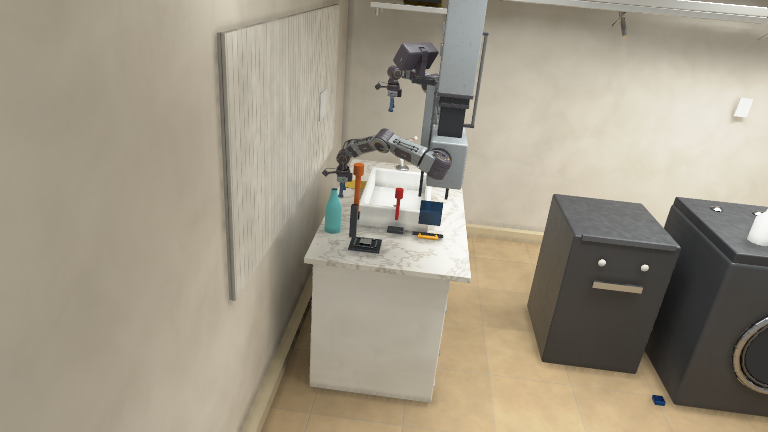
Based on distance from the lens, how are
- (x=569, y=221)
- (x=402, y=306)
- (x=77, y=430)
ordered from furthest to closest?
(x=569, y=221) > (x=402, y=306) > (x=77, y=430)

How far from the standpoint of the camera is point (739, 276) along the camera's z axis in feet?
8.978

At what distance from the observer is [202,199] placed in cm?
182.2

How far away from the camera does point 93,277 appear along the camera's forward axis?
4.066ft

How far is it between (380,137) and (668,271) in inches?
76.62

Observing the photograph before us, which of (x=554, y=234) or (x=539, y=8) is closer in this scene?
(x=554, y=234)

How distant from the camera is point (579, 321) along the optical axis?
322.6 centimetres

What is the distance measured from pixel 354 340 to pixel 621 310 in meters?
1.619

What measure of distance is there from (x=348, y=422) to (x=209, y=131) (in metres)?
1.755

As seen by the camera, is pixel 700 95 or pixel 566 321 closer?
pixel 566 321

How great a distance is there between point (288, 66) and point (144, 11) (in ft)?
4.316

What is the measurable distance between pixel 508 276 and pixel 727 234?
172.6 cm

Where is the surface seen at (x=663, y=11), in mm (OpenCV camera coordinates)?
(1969, -1441, 3718)

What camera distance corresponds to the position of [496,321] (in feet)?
12.317

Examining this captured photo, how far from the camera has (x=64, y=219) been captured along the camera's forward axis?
111.2 cm

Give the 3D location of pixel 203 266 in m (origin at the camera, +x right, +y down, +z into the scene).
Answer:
(-0.650, 0.182, 1.901)

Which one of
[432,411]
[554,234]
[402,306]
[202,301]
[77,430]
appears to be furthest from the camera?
[554,234]

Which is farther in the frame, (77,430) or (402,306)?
(402,306)

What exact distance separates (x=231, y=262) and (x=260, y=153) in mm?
503

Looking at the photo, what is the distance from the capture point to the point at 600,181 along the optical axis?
472.7 centimetres

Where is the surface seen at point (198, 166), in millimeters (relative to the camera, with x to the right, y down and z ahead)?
(-618, -165, 1757)

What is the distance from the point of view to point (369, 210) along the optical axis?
2.899 meters

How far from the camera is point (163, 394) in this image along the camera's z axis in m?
1.692
